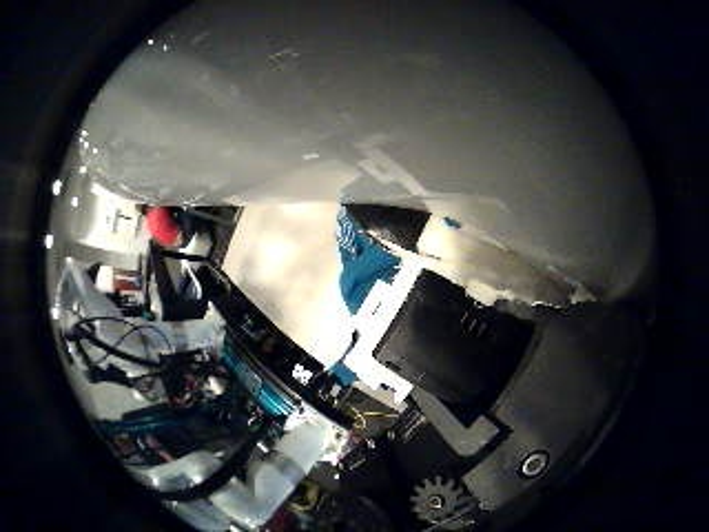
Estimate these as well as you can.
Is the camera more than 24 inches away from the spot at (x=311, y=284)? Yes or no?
No.

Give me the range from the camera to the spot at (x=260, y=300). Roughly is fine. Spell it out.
Nineteen inches.

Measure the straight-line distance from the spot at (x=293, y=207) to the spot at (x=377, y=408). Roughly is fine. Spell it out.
Fifty-two inches.

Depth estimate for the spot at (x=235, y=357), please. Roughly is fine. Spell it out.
Sixteen inches.

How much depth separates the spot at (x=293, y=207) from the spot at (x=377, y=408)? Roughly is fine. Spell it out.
Seventeen inches.

